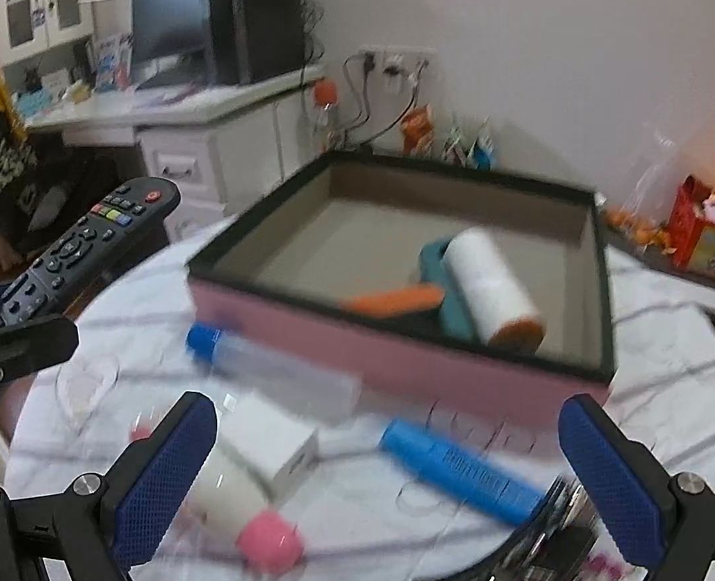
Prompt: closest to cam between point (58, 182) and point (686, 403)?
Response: Point (686, 403).

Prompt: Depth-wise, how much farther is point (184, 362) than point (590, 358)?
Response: 5 cm.

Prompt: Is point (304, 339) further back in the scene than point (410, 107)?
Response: No.

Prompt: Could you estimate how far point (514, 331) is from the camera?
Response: 23 cm.

